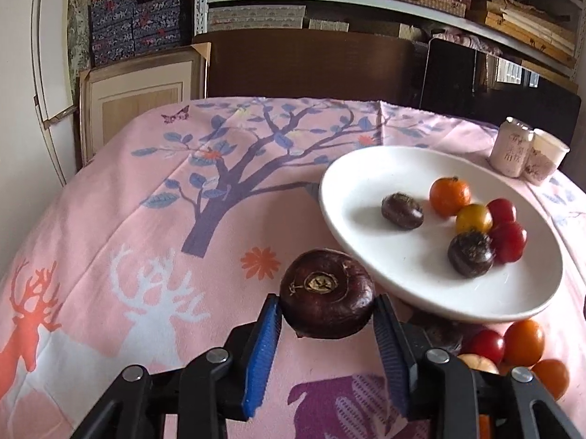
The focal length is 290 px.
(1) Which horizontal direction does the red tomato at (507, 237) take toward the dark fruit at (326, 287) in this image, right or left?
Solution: Left.
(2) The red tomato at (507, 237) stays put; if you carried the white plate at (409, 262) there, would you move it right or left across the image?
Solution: Right.
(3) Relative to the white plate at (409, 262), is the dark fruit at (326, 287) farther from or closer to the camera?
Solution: Closer.
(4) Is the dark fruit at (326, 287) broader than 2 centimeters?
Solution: Yes.
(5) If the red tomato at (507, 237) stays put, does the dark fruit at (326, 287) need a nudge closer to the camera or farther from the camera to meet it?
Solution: Farther.
